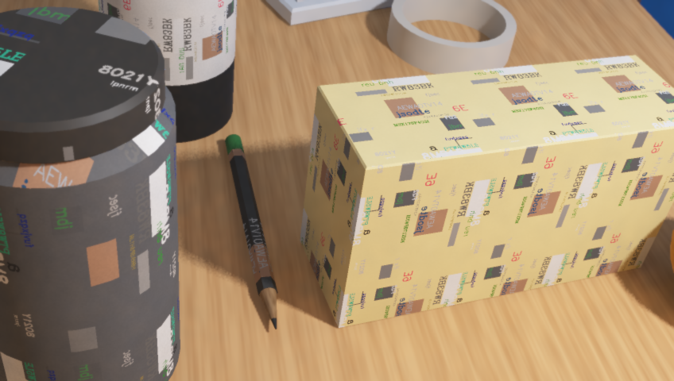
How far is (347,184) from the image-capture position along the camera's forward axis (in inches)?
13.31

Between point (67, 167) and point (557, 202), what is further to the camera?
point (557, 202)

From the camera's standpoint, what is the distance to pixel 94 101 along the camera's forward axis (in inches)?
9.42

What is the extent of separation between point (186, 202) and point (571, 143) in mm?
203

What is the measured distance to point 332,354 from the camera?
366 millimetres

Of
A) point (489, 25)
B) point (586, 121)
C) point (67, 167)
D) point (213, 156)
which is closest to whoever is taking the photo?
point (67, 167)

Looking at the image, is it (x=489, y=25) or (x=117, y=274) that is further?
(x=489, y=25)

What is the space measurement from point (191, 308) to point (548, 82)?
0.653ft

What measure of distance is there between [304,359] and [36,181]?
0.539ft

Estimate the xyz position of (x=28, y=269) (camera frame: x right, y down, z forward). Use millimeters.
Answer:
(-99, 25, 259)

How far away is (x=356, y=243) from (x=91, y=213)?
126 mm

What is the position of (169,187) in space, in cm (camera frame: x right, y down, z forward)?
(-5.8, -0.1, 27.8)

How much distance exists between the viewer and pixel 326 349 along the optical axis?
36.7 centimetres

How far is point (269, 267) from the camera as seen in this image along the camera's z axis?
0.391 metres

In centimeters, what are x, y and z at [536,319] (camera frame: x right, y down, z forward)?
(9.8, 6.3, 39.6)

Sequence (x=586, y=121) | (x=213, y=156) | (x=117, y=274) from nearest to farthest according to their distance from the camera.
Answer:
(x=117, y=274)
(x=586, y=121)
(x=213, y=156)

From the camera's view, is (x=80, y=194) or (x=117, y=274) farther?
(x=117, y=274)

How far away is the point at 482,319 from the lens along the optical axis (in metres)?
0.392

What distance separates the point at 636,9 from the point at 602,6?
0.030 m

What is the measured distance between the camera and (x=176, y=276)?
31.2 cm

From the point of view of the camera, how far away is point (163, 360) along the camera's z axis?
12.77 inches

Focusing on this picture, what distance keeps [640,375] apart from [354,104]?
0.184m

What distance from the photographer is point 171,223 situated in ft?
0.950
